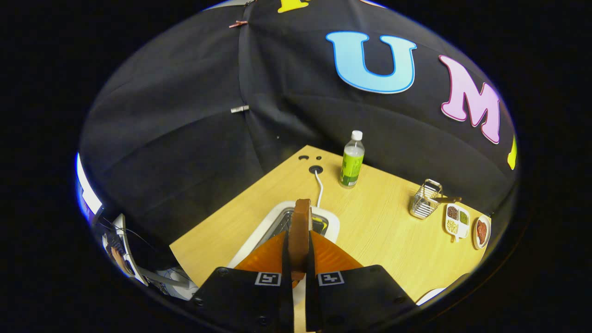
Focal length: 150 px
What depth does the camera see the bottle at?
Roughly 44.0cm.
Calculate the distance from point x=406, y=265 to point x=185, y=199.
Best guess: 96.5cm.
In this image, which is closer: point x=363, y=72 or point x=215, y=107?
Point x=363, y=72.
